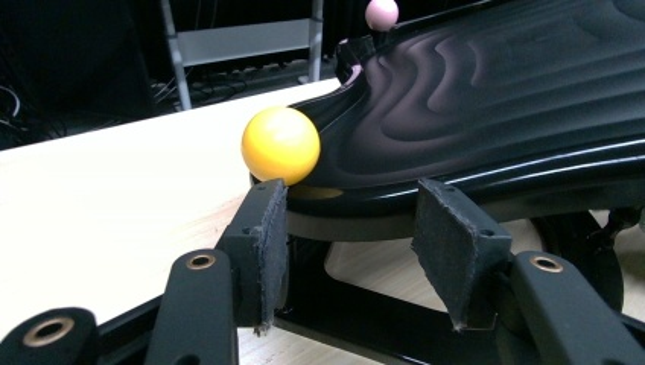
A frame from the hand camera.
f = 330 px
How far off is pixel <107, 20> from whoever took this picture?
Roughly 43.2 in.

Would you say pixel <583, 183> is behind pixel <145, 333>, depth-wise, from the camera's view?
yes

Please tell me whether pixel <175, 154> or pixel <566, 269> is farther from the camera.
Farther: pixel <175, 154>

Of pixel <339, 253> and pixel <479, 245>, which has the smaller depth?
That would be pixel <479, 245>.

